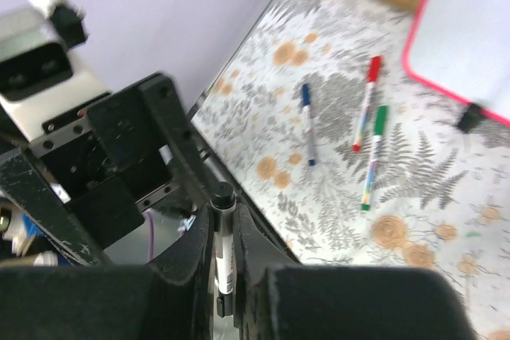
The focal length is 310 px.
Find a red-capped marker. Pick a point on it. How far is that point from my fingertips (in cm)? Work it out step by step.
Where the fingertips would meet: pixel (224, 211), depth ≈ 14.9 cm
Red-capped marker: pixel (376, 60), depth ≈ 42.7 cm
Ahead = object depth − fingertip depth = 42.7 − 14.9 = 27.8 cm
Right of the fingertips ≈ 21.2 cm
Down from the fingertips ≈ -17.7 cm
Total distance = √(ahead² + right² + down²) = √(27.8² + 21.2² + (-17.7)²) = 39.2 cm
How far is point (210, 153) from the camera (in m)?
0.629
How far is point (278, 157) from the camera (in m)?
0.510
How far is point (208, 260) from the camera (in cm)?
10.5
